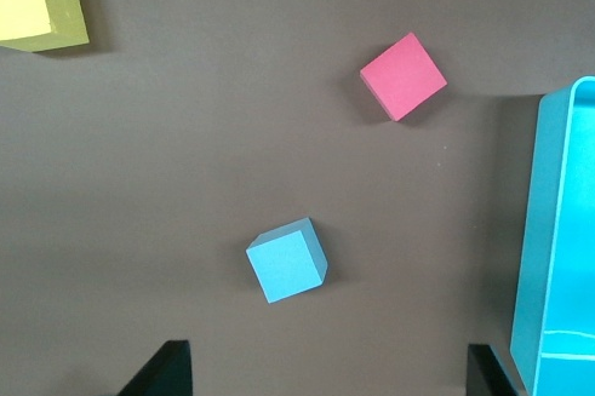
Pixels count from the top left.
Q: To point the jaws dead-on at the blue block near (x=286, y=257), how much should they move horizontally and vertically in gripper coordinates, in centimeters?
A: left: 6.2 cm, down: 4.6 cm
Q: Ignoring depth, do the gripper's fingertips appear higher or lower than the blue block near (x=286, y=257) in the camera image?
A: lower
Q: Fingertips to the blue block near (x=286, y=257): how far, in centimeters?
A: roughly 30.2 cm
